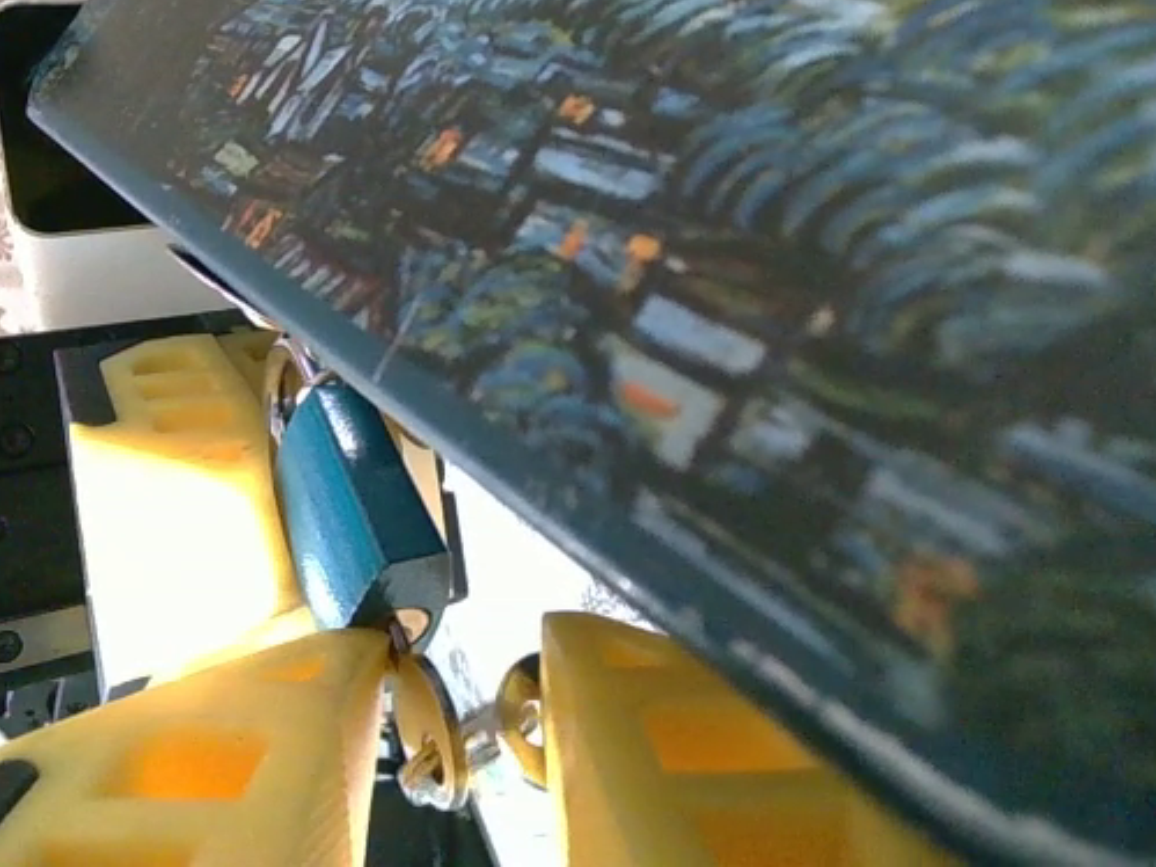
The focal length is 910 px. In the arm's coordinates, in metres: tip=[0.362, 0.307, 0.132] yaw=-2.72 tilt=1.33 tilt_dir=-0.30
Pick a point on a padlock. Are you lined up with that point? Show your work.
Padlock: pixel (360, 508)
Going straight down, the gripper lands at: (454, 653)
Offset right in the image ≈ 0.003 m
Offset up in the image ≈ 0.014 m
Image right, in the arm's axes = (cos(yaw), sin(yaw)) = (cos(-2.72), sin(-2.72)) = (-0.912, -0.409)
Image up, in the arm's axes = (-sin(yaw), cos(yaw)) = (0.409, -0.912)
Move = offset right × image right + offset up × image up = 0.003 × (-0.912, -0.409) + 0.014 × (0.409, -0.912) = (0.003, -0.014) m
New position = tip + move = (0.362, 0.307) + (0.003, -0.014) = (0.365, 0.293) m
Length of the move = √(0.003² + (-0.014)²) = 0.014 m
Lined up (within 0.02 m)? 0.014 < 0.02, so yes
